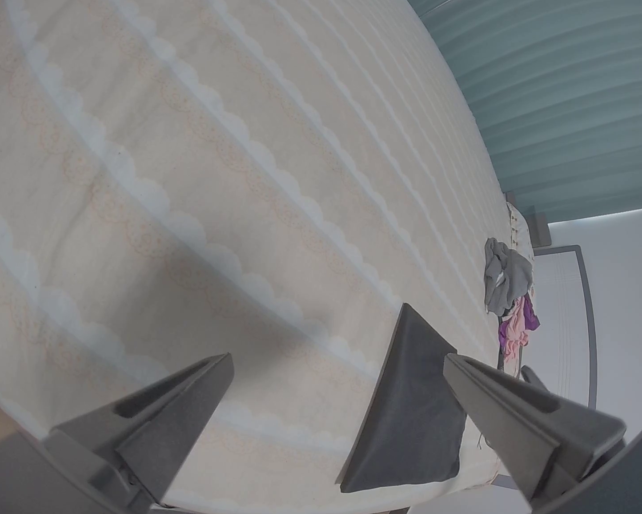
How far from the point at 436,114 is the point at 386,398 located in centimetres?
57.1

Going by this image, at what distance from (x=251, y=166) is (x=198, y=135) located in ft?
0.138

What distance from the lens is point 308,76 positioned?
19.5 cm

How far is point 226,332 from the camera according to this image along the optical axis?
0.133m

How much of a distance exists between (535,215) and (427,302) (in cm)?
189.3

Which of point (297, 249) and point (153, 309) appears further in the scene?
point (297, 249)

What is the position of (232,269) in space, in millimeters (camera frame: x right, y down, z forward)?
(-55, 8, 140)

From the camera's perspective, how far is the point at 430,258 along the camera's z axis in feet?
1.021

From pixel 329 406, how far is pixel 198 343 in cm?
11.9

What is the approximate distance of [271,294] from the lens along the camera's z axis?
0.155 metres

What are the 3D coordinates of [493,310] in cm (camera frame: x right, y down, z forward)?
(44.3, 14.4, 49.5)

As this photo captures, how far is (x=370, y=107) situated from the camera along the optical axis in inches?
10.19

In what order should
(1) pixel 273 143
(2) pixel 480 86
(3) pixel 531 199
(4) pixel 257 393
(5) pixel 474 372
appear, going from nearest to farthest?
(5) pixel 474 372 → (4) pixel 257 393 → (1) pixel 273 143 → (2) pixel 480 86 → (3) pixel 531 199

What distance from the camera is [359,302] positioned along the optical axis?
208 millimetres

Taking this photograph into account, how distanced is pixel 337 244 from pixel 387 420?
18.2 centimetres

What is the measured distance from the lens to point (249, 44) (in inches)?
6.03

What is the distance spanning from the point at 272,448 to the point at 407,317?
186 millimetres

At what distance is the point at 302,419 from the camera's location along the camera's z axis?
156 mm

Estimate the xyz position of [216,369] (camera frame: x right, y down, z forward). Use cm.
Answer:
(-4.4, 4.6, 8.6)

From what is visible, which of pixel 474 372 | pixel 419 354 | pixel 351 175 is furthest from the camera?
pixel 419 354

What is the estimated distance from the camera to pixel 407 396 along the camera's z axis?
0.728 feet

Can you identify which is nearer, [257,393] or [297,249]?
[257,393]
